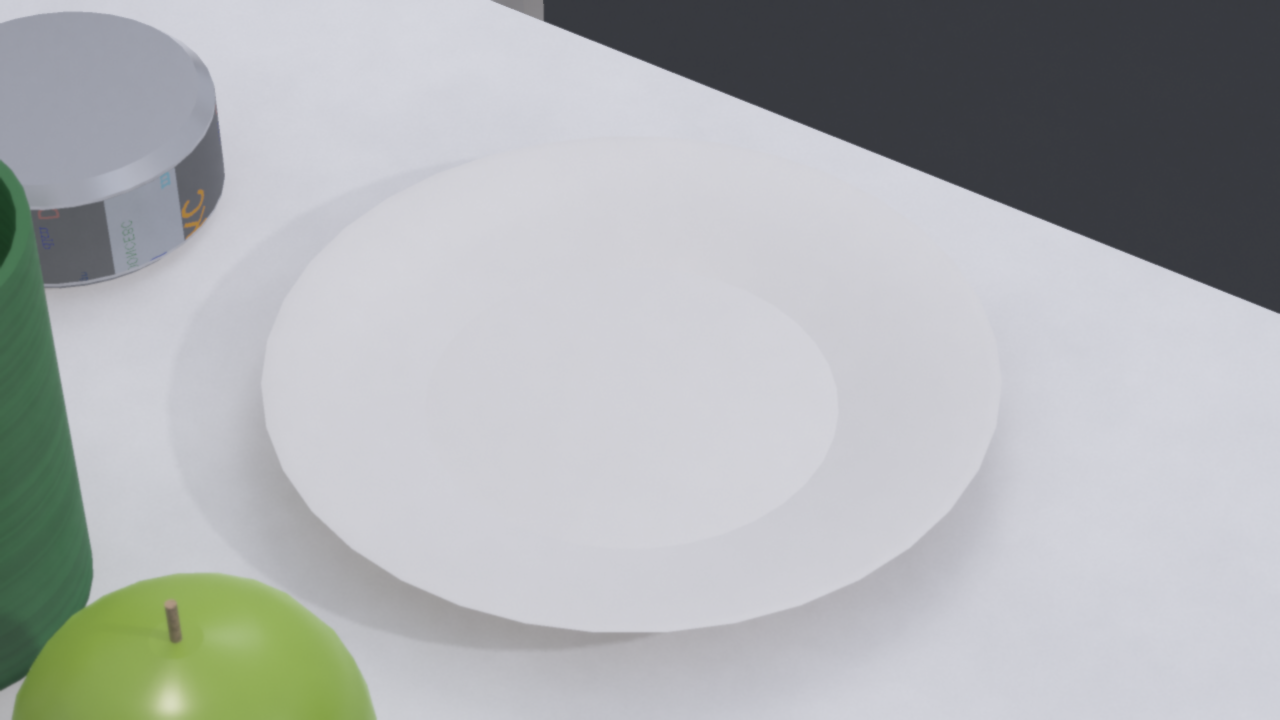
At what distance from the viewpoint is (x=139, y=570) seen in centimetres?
70.5

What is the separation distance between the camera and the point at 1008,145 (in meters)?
1.926

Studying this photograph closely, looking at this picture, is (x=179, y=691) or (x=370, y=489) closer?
(x=179, y=691)

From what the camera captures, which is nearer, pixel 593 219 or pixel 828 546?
pixel 828 546

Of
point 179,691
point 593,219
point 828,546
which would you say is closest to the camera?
point 179,691

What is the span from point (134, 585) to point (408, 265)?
17.9 cm

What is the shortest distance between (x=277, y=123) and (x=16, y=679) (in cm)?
21.5

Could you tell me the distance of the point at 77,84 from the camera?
2.596 ft

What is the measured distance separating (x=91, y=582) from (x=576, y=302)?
0.150 metres

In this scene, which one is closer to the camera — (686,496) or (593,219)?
(686,496)

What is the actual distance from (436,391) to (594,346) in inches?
1.70

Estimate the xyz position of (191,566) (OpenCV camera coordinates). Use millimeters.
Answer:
(-107, 49, 706)

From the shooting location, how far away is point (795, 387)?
2.451 ft

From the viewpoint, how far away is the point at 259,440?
73.9 cm

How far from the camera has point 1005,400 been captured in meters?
0.749

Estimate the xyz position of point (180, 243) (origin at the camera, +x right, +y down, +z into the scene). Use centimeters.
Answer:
(-12.3, -3.1, 78.8)

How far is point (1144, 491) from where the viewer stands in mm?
725

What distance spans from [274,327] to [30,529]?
4.19 inches

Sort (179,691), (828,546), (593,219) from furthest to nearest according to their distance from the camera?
1. (593,219)
2. (828,546)
3. (179,691)

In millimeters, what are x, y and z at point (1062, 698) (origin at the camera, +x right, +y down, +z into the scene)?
(97, 77, 674)

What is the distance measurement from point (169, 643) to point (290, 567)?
0.377ft

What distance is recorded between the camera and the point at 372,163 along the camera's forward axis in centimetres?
82.2

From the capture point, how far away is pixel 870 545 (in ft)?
2.259
